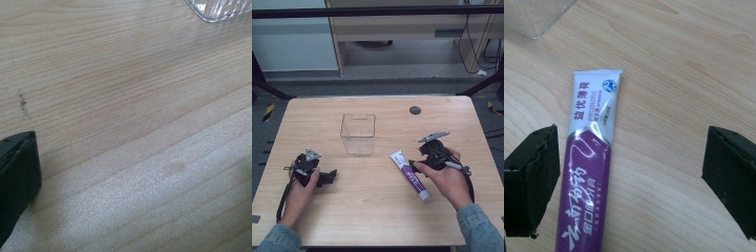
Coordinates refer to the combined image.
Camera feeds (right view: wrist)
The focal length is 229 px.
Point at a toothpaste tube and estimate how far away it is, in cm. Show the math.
Location: (587, 174)
Edge pixels: (565, 158), (610, 163)
Size in the image = sqrt((610 - 565)^2 + (163 - 158)^2) = 45 px
Real size: about 3.4 cm
Depth = focal length * real size / size in the image = 229 * 3.4 / 45 = 17.3 cm
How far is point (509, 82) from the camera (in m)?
0.215
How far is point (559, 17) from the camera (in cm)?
24.1
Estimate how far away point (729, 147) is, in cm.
8.0
